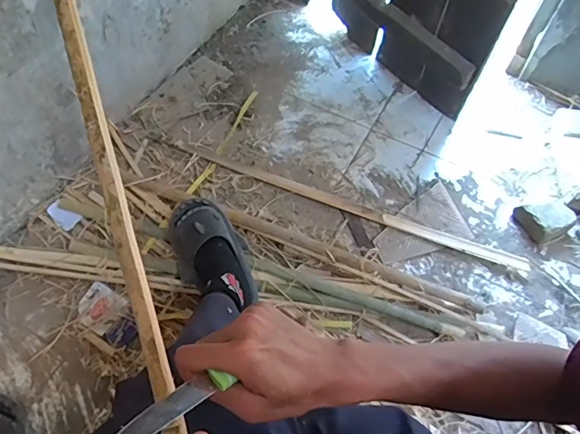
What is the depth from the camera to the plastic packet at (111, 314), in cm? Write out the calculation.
Edges: (82, 296), (137, 336)
Actual size across the line of sight ≈ 14.3 cm
Apparent size = √((137 − 82)² + (336 − 296)²) = 68 px
Focal length ≈ 470 px
Depth = focal length × actual size ÷ apparent size = 470 × 14.3 ÷ 68 = 98.8 cm
